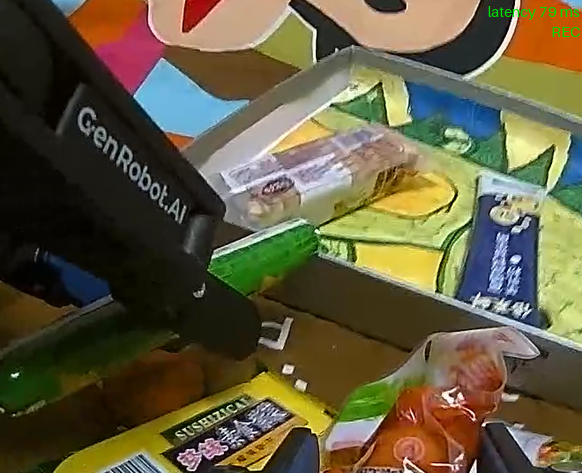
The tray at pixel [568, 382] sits 23.7 cm from the camera.
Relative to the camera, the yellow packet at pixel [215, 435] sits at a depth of 18.5 cm.
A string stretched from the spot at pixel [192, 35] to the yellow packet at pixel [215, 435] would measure 34.3 cm.
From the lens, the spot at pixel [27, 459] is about 16.3 cm away.
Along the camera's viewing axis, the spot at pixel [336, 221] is 34.5 cm out.
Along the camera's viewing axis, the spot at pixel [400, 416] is 14.1 cm out.
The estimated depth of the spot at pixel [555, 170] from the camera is 42.9 cm.
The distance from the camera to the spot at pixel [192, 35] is 45.9 cm.
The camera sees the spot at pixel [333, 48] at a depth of 49.7 cm.
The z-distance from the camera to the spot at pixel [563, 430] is 23.3 cm.
